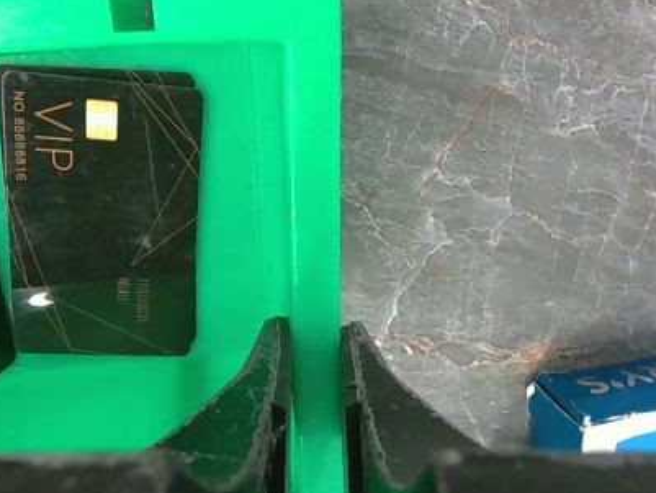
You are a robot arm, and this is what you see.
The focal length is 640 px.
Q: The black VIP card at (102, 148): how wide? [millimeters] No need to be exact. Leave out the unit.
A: 54
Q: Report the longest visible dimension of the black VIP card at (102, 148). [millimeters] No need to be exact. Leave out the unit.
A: 86
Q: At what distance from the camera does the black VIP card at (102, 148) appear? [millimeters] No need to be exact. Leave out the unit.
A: 184
